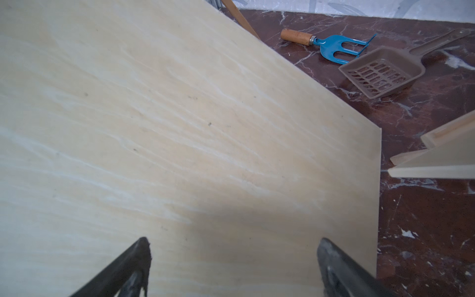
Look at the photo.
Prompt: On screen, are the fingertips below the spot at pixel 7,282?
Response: No.

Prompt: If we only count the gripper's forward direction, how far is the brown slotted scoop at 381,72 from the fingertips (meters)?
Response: About 0.274 meters along the axis.

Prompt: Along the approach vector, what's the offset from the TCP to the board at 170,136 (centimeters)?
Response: The board at 170,136 is 7.5 centimeters ahead.

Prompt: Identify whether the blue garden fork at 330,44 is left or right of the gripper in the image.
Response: My answer: right.

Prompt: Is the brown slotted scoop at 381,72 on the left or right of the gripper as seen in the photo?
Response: Right, judging by the image.

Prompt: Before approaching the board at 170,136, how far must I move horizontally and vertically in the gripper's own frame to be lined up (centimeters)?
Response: Shift 5.6 centimeters to the left and 3.1 centimeters up.

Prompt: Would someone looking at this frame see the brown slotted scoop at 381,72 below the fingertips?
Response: No.

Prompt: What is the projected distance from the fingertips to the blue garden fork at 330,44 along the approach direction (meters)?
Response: About 0.369 meters, forward only.

